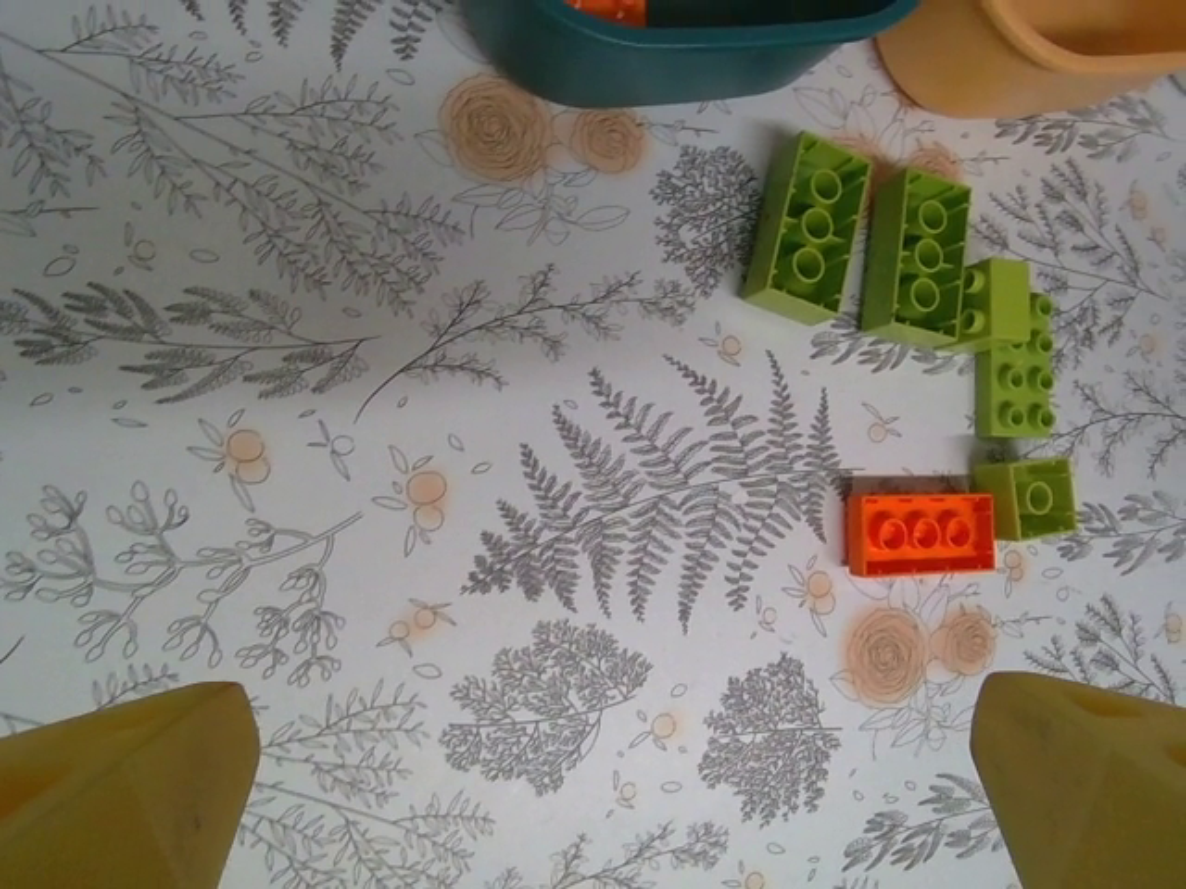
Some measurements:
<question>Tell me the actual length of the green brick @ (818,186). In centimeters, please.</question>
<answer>6.7 centimeters.</answer>
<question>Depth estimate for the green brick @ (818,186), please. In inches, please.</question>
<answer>10.9 inches.</answer>
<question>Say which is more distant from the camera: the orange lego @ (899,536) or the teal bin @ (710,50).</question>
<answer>The orange lego.</answer>
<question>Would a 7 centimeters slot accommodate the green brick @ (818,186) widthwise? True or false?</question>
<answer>True.</answer>
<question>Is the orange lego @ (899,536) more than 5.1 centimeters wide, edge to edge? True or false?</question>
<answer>False.</answer>
